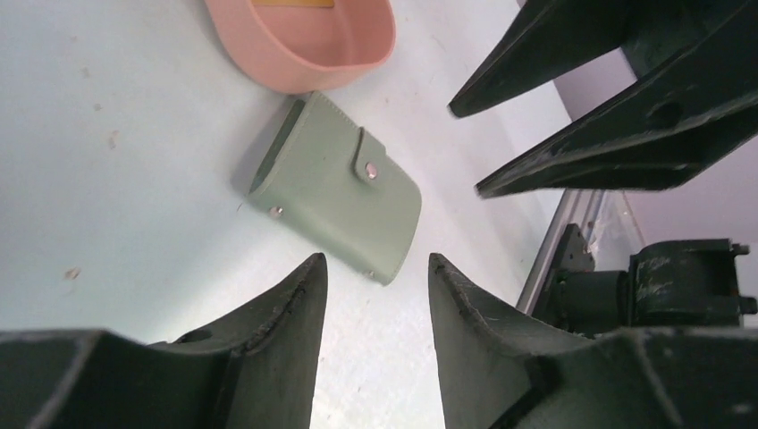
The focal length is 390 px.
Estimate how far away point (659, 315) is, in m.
0.306
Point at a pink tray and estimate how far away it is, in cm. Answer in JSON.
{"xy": [349, 30], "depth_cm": 26.0}
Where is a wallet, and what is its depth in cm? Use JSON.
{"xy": [332, 188], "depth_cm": 21.9}
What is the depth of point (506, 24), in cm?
44.5
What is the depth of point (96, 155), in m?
0.161
